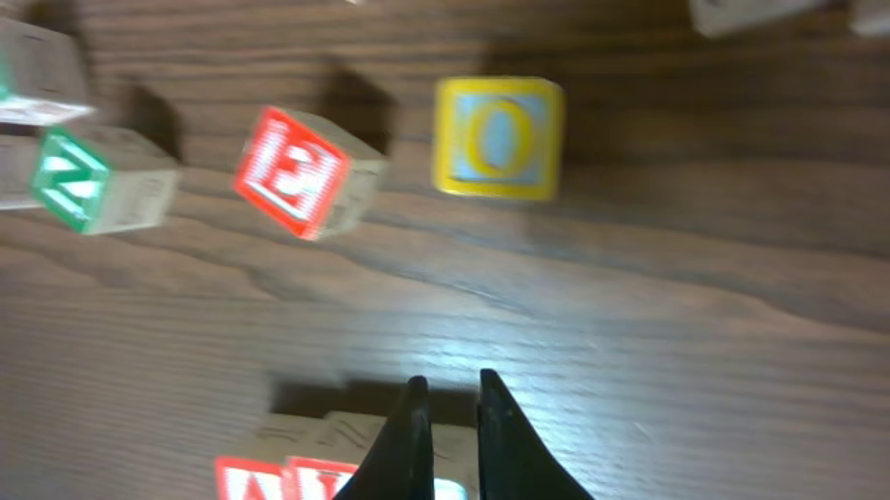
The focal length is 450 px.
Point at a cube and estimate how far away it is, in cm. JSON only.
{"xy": [103, 185], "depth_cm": 15.1}
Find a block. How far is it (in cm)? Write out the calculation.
Location: (498, 113)
Edges: (435, 134), (560, 140)
Size in pixels = √((560 - 435)² + (140 - 134)²) = 125 px
Real size ≈ 3.2 cm
Depth = focal length · real size / size in pixels = 450 · 3.2 / 125 = 11.5 cm
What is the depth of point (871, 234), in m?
0.124
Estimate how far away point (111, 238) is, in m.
0.194
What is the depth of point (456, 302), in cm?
15.8
